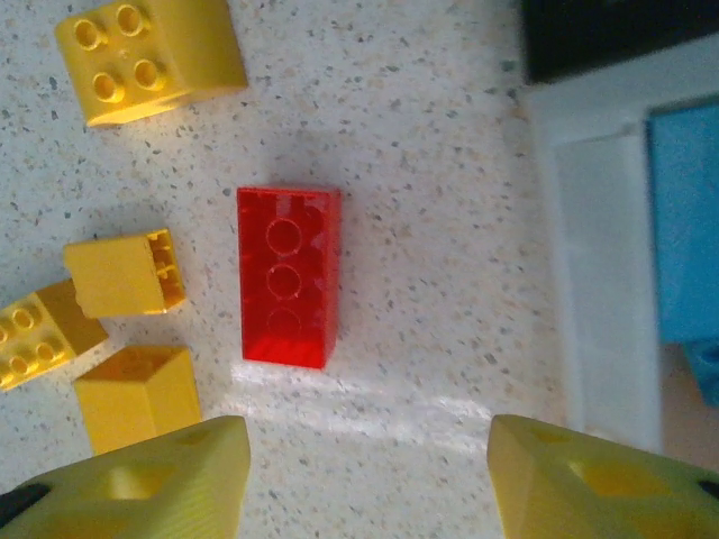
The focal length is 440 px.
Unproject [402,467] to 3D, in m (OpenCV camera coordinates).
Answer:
(0.018, 0.085, 0.193)

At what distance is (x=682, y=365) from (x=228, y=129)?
18.2 cm

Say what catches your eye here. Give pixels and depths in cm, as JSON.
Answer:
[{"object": "black bin", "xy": [618, 34], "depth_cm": 9.7}, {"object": "white bin", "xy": [595, 258], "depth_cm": 11.4}]

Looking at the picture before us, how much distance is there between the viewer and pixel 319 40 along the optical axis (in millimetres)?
150

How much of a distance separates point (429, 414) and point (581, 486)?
0.13 meters

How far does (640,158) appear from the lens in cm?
10.4

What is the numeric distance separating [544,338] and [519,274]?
1.07 inches

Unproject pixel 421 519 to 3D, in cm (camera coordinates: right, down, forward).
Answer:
(2.8, 11.2, 19.9)

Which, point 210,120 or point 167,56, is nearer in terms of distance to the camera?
point 167,56

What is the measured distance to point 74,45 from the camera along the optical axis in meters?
0.14

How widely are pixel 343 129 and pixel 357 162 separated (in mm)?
12

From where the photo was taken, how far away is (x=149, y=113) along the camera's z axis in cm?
16.4

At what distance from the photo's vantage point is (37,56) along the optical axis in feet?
0.55

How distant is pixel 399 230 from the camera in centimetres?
16.4

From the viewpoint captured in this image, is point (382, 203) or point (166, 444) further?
point (382, 203)

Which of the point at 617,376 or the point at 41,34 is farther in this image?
the point at 41,34

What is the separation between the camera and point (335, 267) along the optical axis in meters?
0.16

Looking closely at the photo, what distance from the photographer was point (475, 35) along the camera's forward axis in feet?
0.47
